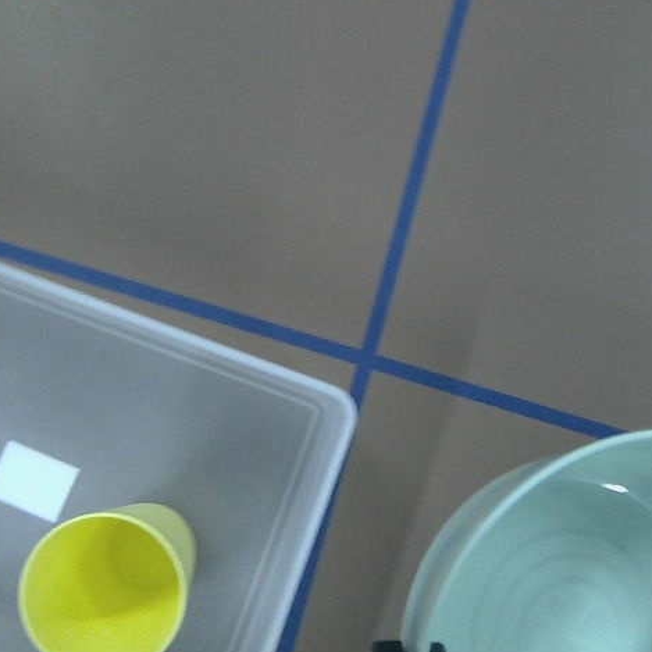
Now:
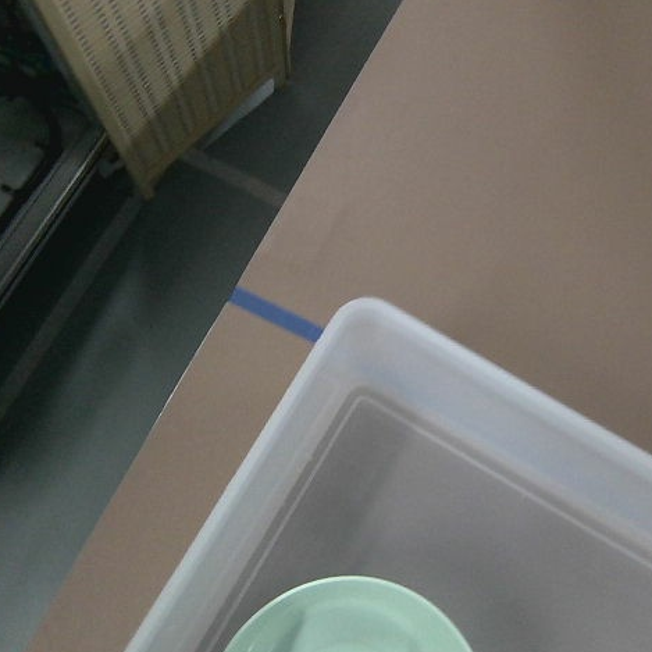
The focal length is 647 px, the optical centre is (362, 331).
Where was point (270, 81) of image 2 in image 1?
out of view
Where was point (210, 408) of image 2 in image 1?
out of view
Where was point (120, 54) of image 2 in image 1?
out of view
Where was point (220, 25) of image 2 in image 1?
out of view
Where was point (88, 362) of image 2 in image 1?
out of view
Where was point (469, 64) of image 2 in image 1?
out of view
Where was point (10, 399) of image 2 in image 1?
out of view
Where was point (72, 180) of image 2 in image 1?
out of view
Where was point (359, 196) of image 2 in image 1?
out of view
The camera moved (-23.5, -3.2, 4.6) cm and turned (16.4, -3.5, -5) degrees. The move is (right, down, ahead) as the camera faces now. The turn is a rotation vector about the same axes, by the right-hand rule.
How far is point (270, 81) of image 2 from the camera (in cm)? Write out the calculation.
Same point in image 1: out of view, so can't triangulate
Estimated depth ~ 128.3 cm
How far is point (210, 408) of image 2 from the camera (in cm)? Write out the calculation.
Same point in image 1: out of view, so can't triangulate
Estimated depth ~ 36.8 cm
